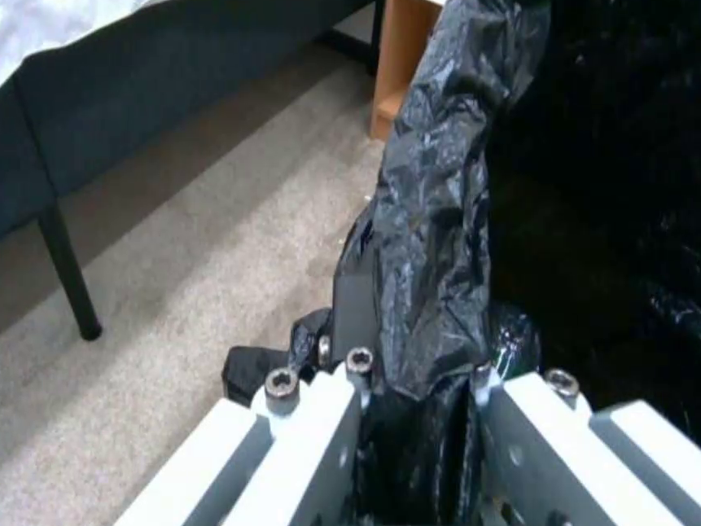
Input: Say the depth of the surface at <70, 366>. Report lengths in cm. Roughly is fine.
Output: 56 cm
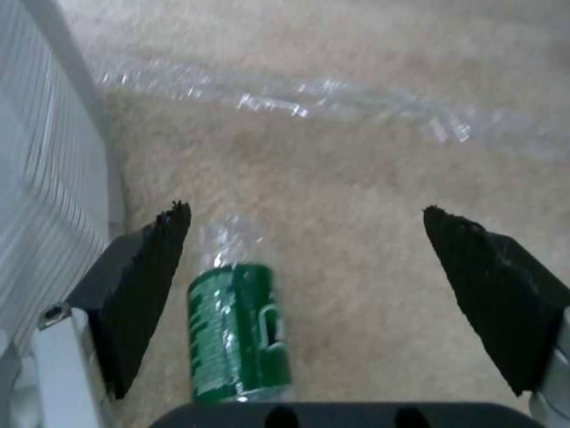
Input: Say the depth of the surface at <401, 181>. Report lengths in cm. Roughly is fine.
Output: 28 cm
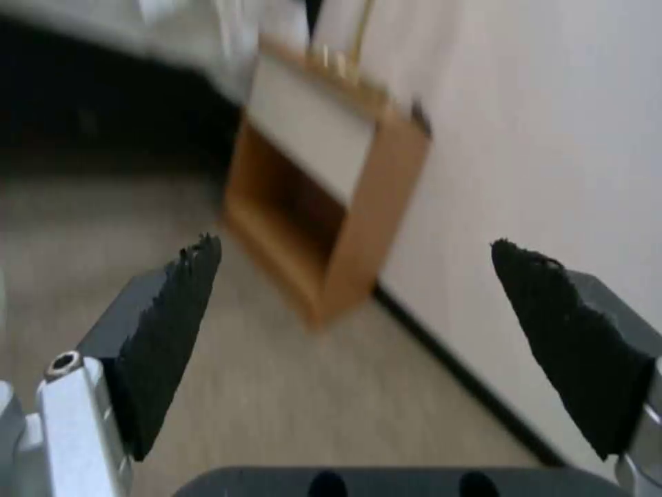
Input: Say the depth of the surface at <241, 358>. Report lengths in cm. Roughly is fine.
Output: 71 cm
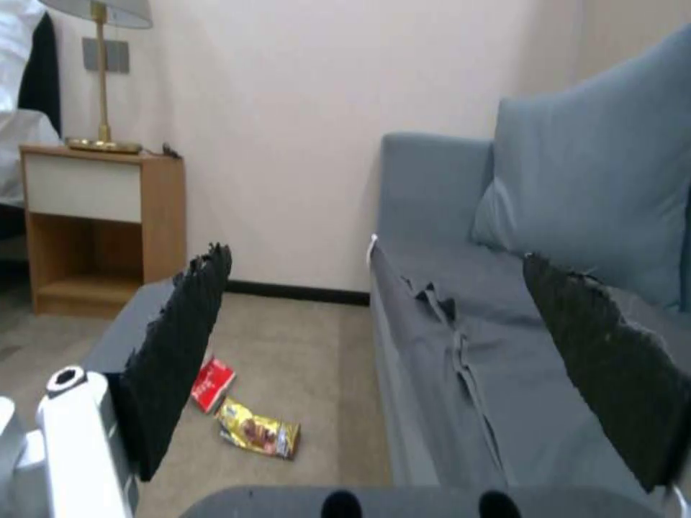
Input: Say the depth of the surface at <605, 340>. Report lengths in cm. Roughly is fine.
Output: 9 cm
